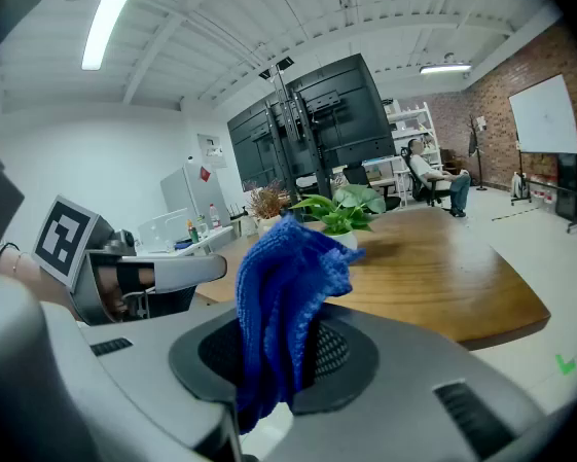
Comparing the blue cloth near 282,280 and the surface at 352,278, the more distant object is the surface at 352,278.
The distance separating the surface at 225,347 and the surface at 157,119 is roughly 2.891m.
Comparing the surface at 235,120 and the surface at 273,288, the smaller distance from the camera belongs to the surface at 273,288.
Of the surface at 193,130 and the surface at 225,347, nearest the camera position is the surface at 225,347.
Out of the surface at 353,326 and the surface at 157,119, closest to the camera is the surface at 353,326.
